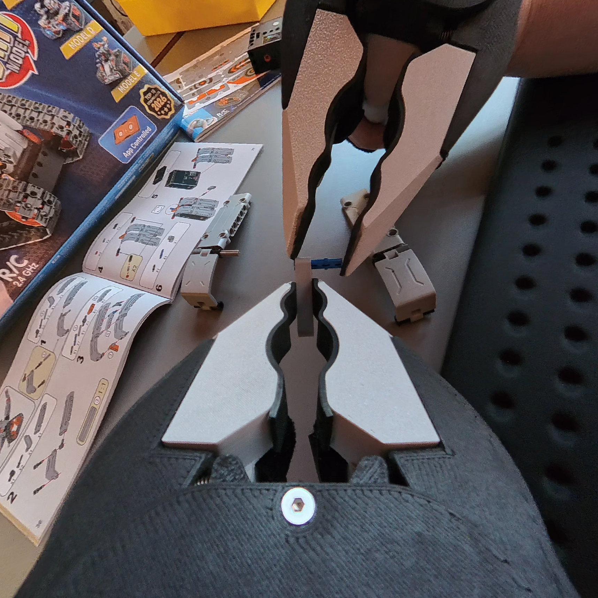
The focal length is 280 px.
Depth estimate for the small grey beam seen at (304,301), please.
around 13.6 cm
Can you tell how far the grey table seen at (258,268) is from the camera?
around 23.1 cm
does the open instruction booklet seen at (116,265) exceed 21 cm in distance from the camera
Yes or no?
yes
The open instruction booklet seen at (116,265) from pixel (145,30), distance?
around 51.5 cm
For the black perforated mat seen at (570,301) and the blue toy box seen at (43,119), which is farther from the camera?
the blue toy box
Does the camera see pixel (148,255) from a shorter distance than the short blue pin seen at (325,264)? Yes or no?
no
